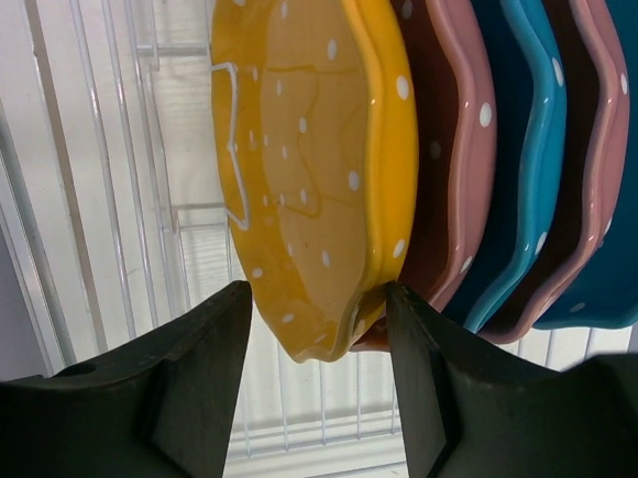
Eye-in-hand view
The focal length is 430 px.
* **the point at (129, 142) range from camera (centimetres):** 27.9
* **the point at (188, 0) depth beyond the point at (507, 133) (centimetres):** 13.7
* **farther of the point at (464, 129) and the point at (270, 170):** point at (270, 170)
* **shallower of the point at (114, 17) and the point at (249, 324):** point at (249, 324)
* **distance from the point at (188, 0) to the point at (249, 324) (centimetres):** 21.3
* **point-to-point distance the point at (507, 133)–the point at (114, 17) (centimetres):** 24.3
